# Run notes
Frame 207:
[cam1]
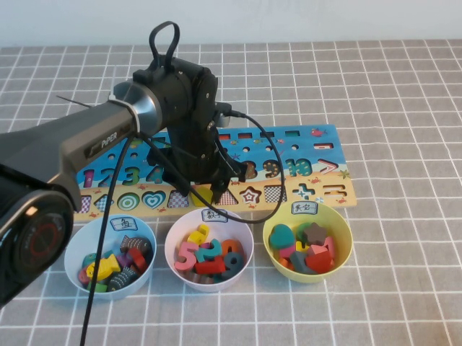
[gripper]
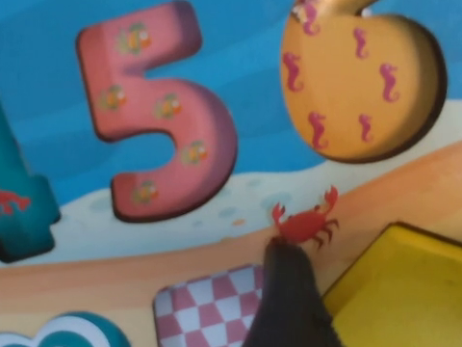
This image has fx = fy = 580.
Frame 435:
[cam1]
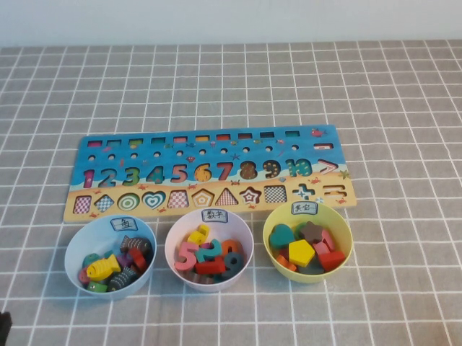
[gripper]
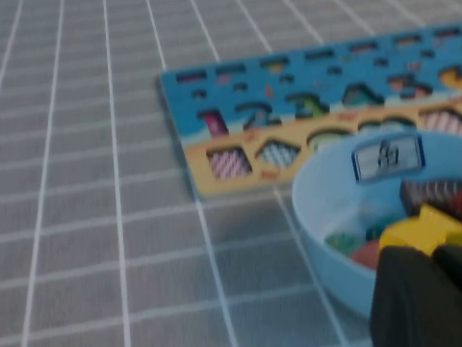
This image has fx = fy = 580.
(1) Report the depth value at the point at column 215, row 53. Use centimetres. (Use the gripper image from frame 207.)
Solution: 11.2 cm
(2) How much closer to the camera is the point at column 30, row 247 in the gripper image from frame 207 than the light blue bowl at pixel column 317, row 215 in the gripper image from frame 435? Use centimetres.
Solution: 19.5 cm
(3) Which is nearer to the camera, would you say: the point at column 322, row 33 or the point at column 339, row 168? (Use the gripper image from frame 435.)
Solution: the point at column 339, row 168
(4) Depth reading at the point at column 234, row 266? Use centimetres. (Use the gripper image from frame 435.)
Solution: 31.0 cm
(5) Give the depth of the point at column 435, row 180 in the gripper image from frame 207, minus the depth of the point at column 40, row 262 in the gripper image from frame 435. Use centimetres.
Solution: -20.3 cm
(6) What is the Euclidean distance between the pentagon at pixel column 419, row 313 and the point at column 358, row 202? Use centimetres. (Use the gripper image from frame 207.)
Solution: 2.5 cm
